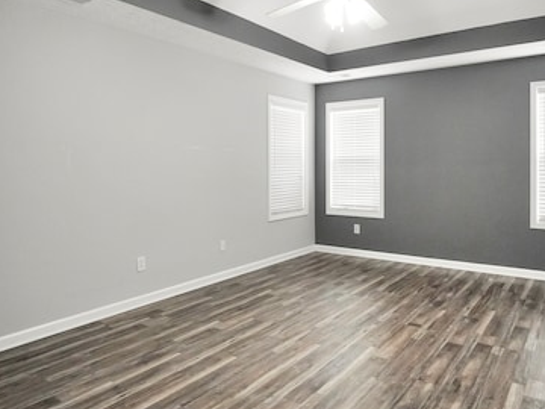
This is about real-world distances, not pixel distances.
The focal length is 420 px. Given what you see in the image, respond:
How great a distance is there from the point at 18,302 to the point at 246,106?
314cm

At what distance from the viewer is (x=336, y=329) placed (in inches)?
141

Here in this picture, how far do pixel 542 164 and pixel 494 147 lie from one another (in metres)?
0.56

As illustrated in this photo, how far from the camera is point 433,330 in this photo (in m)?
3.46

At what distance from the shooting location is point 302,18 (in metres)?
4.85

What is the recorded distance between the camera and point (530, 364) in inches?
112

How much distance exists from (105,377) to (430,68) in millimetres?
4910

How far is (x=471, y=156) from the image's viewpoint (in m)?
5.10

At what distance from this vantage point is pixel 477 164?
200 inches

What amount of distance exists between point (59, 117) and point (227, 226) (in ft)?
7.36

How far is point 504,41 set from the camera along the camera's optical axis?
167 inches

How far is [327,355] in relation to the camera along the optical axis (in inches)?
123

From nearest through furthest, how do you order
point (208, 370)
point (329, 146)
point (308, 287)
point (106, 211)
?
point (208, 370) < point (106, 211) < point (308, 287) < point (329, 146)

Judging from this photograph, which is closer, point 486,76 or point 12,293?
point 12,293

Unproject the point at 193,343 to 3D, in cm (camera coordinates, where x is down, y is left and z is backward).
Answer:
(106, 59, -341)

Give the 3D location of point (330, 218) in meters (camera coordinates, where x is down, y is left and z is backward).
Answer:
(0.21, -0.93, -6.53)

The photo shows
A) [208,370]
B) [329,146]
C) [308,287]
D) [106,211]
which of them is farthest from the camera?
[329,146]

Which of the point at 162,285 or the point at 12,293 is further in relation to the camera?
the point at 162,285

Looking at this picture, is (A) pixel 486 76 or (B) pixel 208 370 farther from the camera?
(A) pixel 486 76

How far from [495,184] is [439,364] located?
2.93m

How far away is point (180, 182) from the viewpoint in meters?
4.59

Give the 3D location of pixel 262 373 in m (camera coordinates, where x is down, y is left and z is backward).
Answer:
(1.10, 0.05, -2.88)

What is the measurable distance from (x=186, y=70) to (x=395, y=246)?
3615 millimetres
